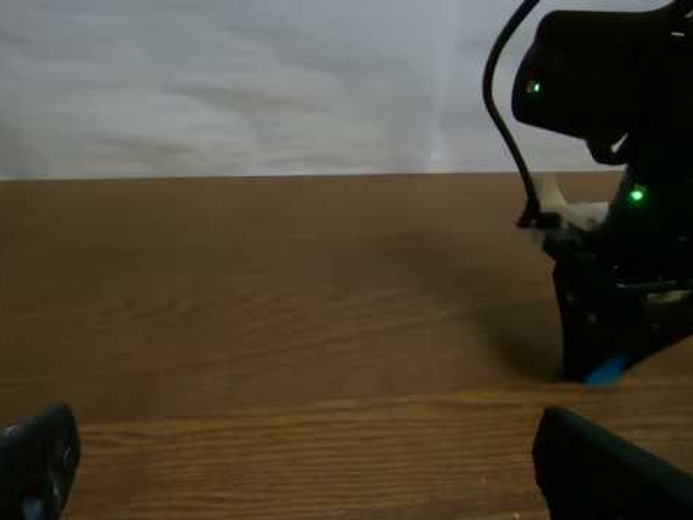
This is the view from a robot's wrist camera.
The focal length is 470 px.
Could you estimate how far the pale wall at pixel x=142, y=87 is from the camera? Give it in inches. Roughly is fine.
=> Its depth is about 21 in.
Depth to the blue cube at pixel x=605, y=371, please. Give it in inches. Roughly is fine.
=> Around 13 in.
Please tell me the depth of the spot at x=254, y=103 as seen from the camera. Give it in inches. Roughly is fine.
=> Around 22 in.
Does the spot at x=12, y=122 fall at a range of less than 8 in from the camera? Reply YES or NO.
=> NO
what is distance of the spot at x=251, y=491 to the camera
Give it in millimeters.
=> About 251 mm from the camera.
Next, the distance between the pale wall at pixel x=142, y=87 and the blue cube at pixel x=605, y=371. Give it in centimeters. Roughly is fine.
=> Estimated: 54 cm.
